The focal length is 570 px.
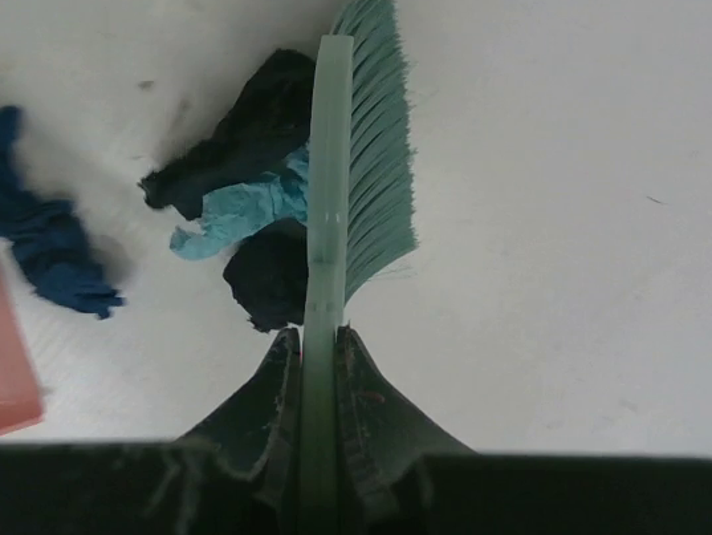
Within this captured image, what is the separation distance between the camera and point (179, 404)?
0.294 meters

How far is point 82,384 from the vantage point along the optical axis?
0.912 ft

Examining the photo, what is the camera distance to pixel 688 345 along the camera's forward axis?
0.343m

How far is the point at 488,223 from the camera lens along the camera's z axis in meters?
0.280

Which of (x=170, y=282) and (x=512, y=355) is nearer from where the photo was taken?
(x=170, y=282)

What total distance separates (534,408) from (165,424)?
8.34 inches

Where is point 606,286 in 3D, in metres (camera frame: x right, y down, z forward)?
(0.133, 0.010, 0.311)

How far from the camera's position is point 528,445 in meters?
0.356

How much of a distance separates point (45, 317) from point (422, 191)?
18.5 cm

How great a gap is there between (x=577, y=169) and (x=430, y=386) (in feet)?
0.448

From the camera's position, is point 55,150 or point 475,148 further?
point 475,148

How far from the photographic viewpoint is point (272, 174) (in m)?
0.234

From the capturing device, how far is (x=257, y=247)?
0.249 m

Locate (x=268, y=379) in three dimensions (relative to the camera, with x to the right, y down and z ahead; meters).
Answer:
(-0.016, 0.020, 0.102)

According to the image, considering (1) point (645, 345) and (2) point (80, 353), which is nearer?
(2) point (80, 353)

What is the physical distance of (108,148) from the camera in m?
0.230

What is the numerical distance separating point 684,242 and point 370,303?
0.169m
